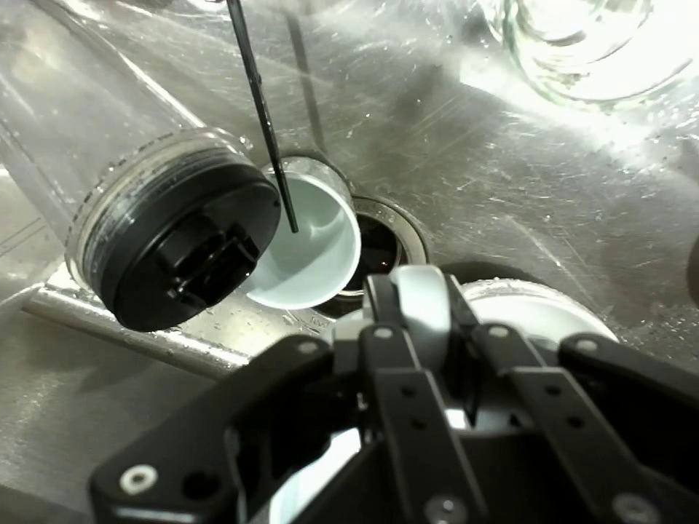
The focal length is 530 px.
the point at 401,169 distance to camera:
14 in
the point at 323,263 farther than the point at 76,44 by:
3 in
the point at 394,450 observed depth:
3 in
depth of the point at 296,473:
4 in
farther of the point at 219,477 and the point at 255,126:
the point at 255,126
